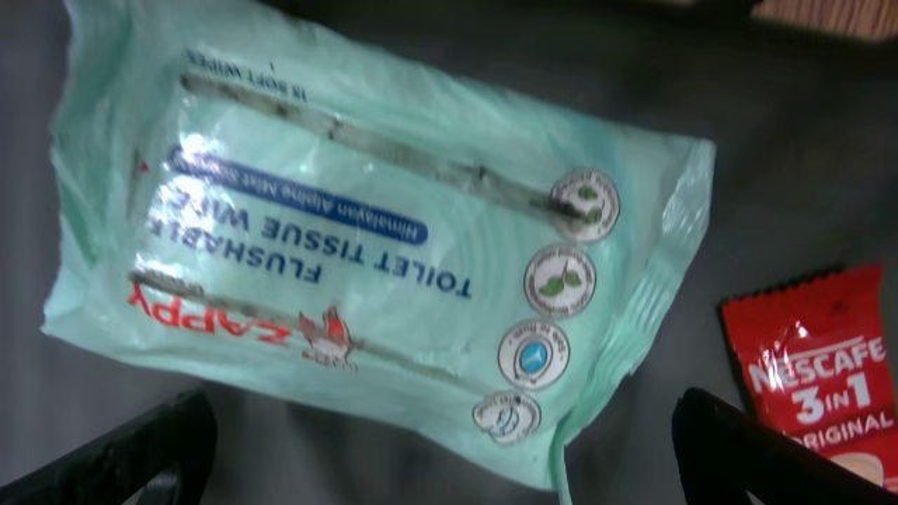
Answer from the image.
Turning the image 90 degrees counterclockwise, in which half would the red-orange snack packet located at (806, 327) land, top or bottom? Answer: top
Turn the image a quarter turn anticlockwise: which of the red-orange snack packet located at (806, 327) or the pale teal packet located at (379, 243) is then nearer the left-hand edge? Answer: the pale teal packet
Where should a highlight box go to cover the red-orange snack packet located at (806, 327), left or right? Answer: right
